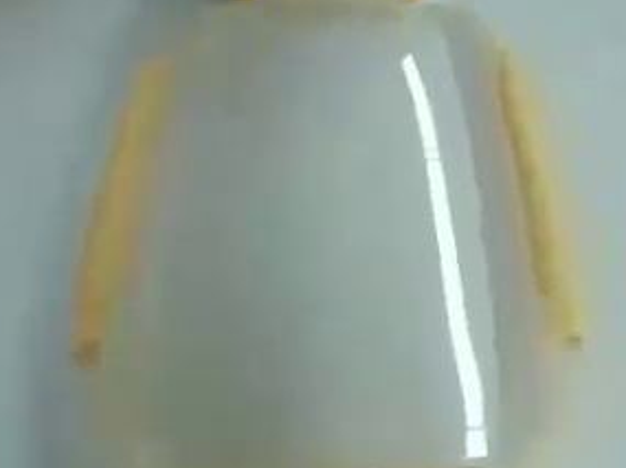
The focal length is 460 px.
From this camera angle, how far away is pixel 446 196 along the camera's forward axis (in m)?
0.155

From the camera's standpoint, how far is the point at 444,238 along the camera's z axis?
147mm

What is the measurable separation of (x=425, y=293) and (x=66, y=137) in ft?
0.533

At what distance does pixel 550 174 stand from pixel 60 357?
187 mm

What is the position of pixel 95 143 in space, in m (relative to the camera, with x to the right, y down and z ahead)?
(-0.091, -0.040, 0.179)

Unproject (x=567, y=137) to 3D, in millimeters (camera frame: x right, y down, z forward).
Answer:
(101, -42, 165)

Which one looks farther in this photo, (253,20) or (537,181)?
(253,20)

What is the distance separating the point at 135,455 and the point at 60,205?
0.102 metres

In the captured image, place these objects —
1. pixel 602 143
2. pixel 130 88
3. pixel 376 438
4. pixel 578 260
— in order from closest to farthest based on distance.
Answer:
pixel 376 438, pixel 578 260, pixel 602 143, pixel 130 88

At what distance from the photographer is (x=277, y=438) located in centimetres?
12.3

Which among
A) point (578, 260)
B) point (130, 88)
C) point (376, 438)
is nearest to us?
point (376, 438)

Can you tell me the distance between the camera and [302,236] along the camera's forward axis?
15.1 centimetres

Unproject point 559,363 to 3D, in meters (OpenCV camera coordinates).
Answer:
(0.077, 0.038, 0.126)

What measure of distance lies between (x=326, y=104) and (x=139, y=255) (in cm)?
8.9

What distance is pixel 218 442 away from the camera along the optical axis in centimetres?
12.3

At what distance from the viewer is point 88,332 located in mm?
141

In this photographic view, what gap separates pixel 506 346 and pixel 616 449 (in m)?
0.052

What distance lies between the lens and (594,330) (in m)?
0.129

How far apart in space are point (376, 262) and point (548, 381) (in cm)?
6.6

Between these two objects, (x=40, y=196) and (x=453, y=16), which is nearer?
(x=40, y=196)

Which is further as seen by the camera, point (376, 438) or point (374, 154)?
point (374, 154)

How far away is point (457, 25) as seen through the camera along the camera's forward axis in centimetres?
19.8

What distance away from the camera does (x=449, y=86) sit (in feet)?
0.585
